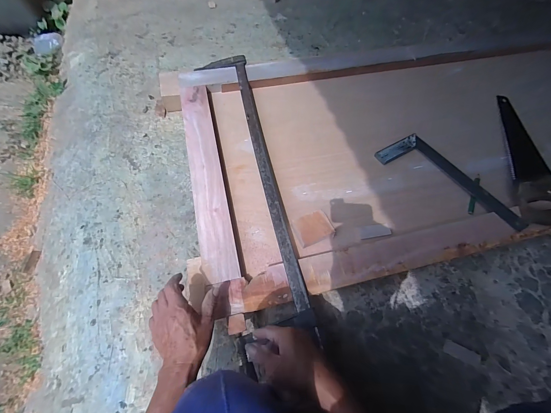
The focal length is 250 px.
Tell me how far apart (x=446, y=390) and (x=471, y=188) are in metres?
0.467

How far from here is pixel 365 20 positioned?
115.0 centimetres

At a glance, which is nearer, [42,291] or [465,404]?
[465,404]

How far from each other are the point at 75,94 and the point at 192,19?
1.893 ft

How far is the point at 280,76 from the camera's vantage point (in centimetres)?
83.9

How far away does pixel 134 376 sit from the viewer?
512mm

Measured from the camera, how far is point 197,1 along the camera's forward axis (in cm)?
116.8

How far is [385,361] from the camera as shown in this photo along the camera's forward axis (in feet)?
1.826

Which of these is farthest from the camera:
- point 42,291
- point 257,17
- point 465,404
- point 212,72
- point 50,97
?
point 257,17

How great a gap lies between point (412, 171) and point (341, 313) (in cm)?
41.9

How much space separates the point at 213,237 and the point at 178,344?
22.6 cm

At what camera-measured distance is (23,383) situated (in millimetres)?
579

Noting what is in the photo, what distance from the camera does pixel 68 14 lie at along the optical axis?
45.63 inches

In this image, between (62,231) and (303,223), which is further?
(62,231)

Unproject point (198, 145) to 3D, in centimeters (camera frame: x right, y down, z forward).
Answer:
(-20.3, -16.2, 67.2)

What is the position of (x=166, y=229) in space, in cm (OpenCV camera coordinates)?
(-28.2, 5.9, 66.2)

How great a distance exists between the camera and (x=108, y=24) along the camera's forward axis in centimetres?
104.6

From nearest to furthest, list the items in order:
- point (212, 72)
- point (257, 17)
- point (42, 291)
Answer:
point (42, 291) → point (212, 72) → point (257, 17)

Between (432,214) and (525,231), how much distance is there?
8.19 inches

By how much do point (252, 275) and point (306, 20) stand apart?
1.160 metres

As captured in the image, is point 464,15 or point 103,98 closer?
point 103,98

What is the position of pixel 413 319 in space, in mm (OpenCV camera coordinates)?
(323, 263, 593)

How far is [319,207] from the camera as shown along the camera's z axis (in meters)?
0.634
